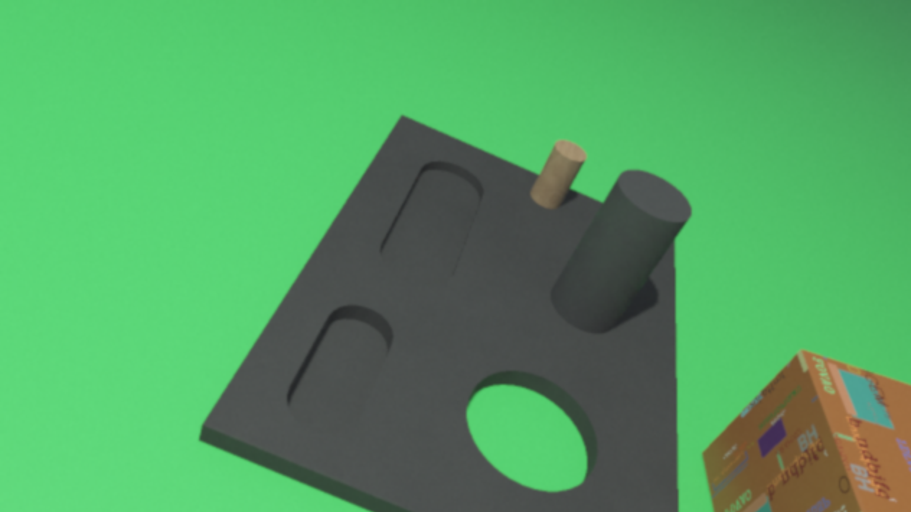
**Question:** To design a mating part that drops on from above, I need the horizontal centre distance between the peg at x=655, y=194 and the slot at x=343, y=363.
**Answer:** 11.1 centimeters

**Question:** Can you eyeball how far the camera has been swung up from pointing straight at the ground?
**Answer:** 52°

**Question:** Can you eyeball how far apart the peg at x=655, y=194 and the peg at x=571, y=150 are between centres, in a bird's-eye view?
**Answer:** 7.1 centimeters

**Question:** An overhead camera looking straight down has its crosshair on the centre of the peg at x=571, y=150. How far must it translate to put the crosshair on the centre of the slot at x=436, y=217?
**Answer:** 6.7 centimeters

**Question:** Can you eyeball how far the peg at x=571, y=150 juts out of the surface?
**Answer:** 2.9 centimeters

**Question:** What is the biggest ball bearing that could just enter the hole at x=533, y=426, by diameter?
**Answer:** 4.8 centimeters

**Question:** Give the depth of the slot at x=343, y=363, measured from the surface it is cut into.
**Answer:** 0.8 centimeters

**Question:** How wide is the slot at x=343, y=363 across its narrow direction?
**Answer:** 2.4 centimeters

